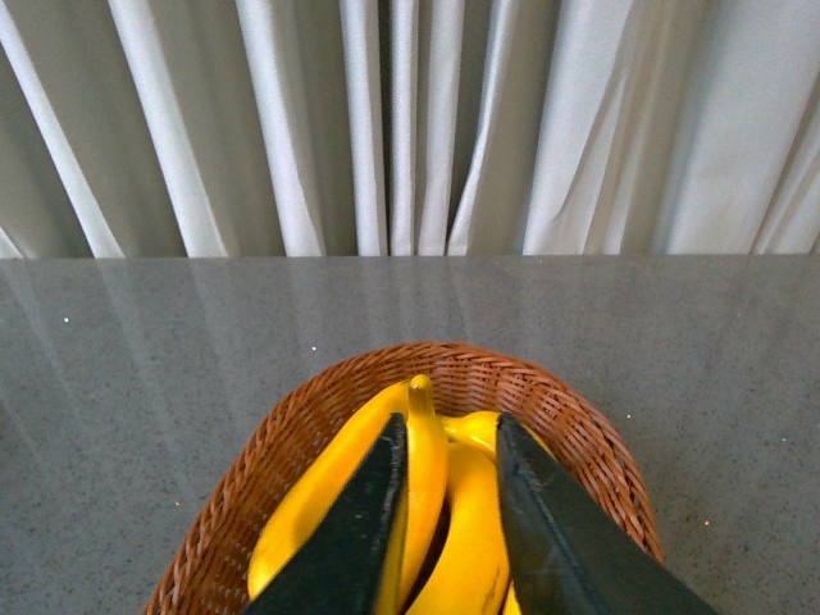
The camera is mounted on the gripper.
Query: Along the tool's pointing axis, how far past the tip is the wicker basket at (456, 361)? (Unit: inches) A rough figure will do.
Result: 10
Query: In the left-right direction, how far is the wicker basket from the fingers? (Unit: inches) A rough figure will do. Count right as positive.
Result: +1
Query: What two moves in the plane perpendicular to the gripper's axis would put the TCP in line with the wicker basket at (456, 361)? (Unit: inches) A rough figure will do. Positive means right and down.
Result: [+1, +6]
